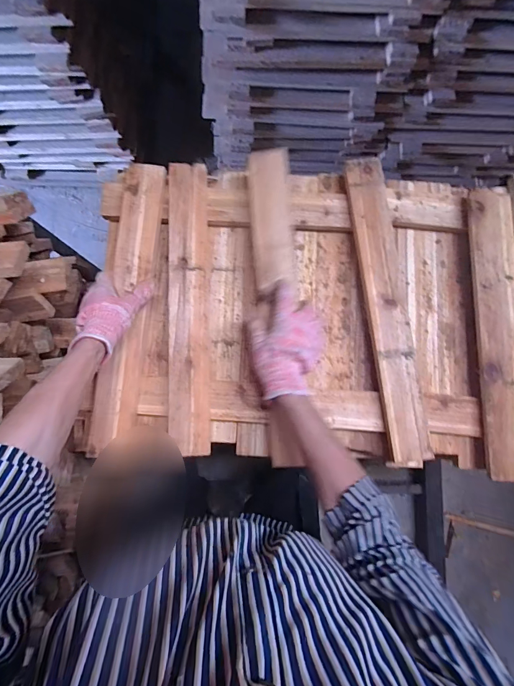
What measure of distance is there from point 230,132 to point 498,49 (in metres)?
0.70

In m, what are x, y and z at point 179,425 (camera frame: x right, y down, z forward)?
(-0.118, 0.127, 0.553)

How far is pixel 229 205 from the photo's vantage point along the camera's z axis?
634 mm

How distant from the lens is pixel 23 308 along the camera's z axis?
620mm

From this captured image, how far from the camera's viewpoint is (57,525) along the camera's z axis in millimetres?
721

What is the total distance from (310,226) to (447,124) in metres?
0.80

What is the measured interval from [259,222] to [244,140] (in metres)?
0.64

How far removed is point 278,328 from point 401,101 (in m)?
0.87

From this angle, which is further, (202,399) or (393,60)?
(393,60)

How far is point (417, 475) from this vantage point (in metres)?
1.44

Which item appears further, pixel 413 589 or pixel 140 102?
pixel 140 102

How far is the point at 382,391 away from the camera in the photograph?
575 millimetres

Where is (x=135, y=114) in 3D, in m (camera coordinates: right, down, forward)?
(-0.459, -0.869, 1.313)

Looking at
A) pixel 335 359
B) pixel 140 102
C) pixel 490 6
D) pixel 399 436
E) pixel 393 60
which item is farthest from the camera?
pixel 140 102

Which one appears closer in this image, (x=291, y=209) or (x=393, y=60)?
(x=291, y=209)

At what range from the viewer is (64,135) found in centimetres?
120.3

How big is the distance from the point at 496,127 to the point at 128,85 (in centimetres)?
129.3

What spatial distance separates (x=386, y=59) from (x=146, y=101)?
1085mm

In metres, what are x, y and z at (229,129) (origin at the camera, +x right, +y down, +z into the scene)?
(-0.078, -0.627, 1.009)

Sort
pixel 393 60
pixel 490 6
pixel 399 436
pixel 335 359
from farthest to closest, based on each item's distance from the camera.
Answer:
1. pixel 393 60
2. pixel 490 6
3. pixel 335 359
4. pixel 399 436

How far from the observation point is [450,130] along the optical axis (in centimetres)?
108.5

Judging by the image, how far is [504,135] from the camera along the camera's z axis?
1.14 m

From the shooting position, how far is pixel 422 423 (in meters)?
0.56
